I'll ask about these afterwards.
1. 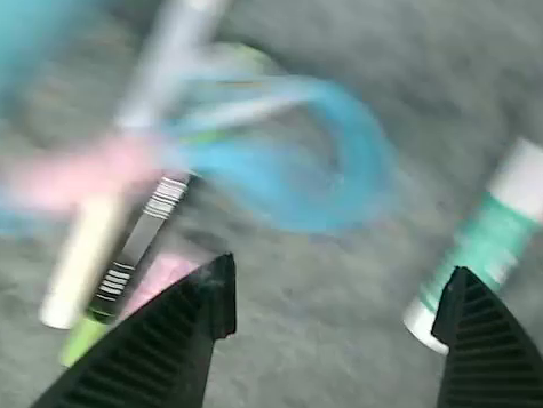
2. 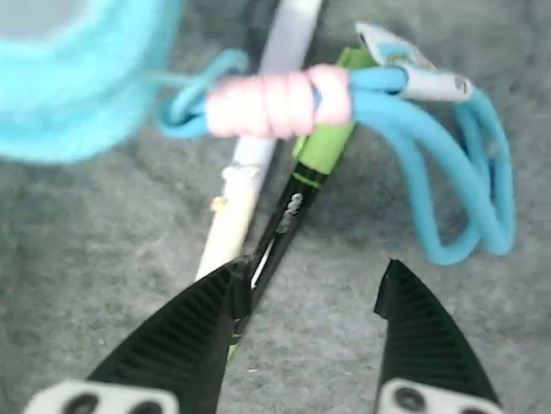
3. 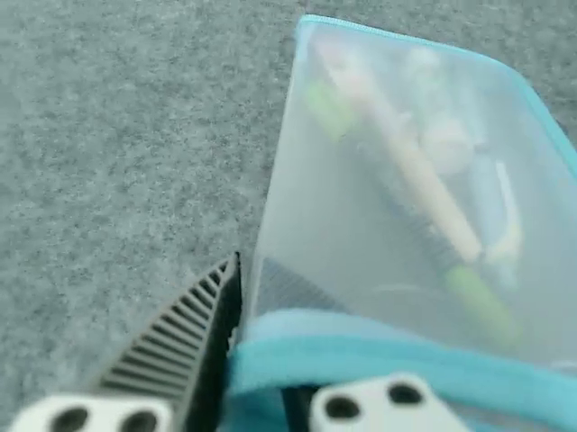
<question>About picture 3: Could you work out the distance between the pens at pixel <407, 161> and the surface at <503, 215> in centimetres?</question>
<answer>5.2 centimetres</answer>
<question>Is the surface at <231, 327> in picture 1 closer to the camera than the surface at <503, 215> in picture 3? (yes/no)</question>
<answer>yes</answer>
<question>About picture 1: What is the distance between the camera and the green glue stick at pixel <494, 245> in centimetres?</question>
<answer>17.7 centimetres</answer>
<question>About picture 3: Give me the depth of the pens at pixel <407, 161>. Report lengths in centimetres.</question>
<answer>20.5 centimetres</answer>
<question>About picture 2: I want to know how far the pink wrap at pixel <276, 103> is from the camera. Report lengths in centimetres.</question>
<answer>8.9 centimetres</answer>
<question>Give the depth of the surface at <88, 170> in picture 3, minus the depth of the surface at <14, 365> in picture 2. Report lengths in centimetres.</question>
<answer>4.0 centimetres</answer>
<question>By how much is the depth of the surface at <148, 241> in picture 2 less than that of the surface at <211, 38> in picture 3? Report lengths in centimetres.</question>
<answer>9.6 centimetres</answer>
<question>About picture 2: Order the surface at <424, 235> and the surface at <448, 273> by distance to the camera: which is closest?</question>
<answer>the surface at <424, 235></answer>
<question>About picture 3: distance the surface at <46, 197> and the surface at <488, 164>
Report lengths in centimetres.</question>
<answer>22.0 centimetres</answer>
